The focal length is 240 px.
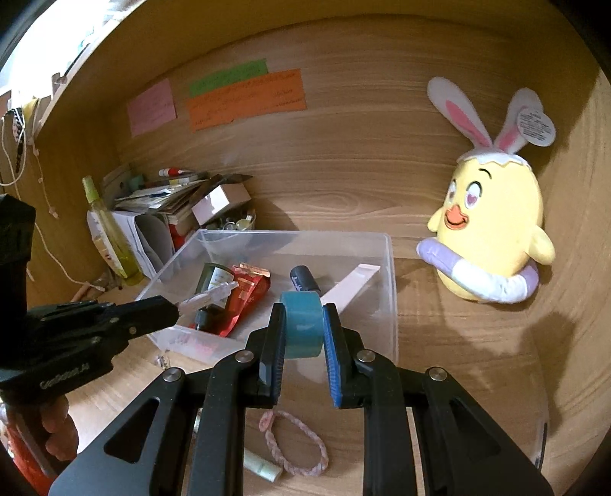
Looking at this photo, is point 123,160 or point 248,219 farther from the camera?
point 123,160

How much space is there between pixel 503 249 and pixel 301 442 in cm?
25.5

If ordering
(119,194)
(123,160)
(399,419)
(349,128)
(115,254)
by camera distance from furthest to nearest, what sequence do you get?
(123,160), (119,194), (115,254), (349,128), (399,419)

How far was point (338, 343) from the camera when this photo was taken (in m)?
0.086

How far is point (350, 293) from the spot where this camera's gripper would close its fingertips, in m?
0.126

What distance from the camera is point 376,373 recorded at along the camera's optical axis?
0.224 ft

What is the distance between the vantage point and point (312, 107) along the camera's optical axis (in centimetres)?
28.5

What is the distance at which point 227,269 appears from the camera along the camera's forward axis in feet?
0.894

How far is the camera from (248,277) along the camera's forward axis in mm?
290

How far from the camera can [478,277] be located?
0.173 metres

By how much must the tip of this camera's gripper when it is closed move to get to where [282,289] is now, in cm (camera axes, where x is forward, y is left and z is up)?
(18.1, 2.6, -1.0)

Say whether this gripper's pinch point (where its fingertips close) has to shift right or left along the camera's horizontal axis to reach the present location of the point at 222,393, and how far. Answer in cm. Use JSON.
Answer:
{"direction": "left", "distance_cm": 2.5}

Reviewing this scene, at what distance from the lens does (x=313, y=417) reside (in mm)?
173

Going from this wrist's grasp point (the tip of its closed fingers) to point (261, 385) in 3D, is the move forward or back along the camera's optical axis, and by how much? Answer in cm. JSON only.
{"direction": "back", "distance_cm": 6.1}

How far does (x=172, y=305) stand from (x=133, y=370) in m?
0.181

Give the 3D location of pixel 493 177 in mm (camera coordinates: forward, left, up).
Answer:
(167, -191, 75)

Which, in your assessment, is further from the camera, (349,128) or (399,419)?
(349,128)

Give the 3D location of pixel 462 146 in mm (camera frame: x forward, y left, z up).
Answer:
(250, -227, 151)

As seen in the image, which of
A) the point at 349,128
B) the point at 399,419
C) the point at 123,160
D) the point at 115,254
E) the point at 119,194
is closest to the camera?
the point at 399,419

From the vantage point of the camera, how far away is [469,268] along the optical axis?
182 millimetres

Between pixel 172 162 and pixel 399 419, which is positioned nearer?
pixel 399 419

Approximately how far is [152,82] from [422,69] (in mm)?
459

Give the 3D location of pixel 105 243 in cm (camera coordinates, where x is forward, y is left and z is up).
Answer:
(31.1, 34.5, 1.8)

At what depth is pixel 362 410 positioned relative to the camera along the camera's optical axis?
0.171 metres

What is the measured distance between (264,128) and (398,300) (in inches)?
12.14

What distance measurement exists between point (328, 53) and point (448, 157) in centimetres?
21.8

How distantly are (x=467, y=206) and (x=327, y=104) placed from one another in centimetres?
22.3
